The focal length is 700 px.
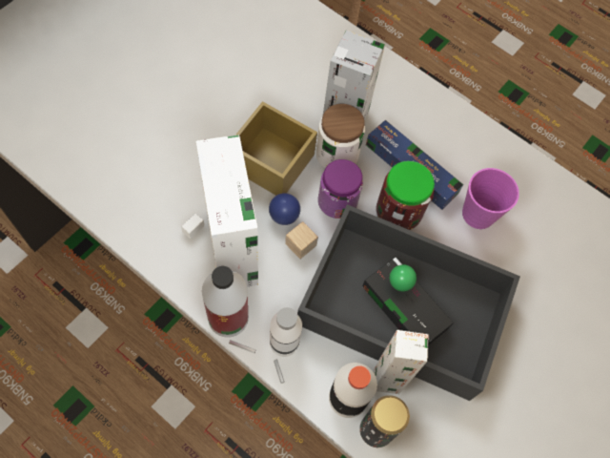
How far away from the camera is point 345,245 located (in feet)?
3.932

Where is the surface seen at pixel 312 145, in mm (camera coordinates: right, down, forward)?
(13, -146, 1223)

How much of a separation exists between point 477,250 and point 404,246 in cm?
13.6

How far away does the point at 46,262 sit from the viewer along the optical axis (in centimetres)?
202.8

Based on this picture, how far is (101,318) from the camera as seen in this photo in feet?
6.455

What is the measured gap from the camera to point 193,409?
1875 mm

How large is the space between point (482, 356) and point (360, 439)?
0.232 metres

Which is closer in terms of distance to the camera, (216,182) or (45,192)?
(216,182)

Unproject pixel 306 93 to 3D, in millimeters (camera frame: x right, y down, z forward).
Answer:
(3, -257, 1331)

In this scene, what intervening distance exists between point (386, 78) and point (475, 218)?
34.6 cm

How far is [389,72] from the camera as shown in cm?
136.4

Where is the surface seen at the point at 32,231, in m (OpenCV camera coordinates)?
(-0.764, 0.007, 1.961)

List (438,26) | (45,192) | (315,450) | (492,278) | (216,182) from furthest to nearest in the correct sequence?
1. (438,26)
2. (315,450)
3. (45,192)
4. (492,278)
5. (216,182)

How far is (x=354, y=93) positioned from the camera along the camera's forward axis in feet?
3.857

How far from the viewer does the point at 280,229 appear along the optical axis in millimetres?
1208

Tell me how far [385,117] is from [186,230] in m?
0.436

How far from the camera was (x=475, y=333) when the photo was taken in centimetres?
114.5

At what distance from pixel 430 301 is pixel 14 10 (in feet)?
3.216

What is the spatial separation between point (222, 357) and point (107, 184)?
0.844m

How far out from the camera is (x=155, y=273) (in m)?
1.161

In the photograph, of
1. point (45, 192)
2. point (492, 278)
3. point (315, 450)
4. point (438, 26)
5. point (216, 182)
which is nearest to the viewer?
point (216, 182)

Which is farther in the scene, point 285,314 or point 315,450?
point 315,450
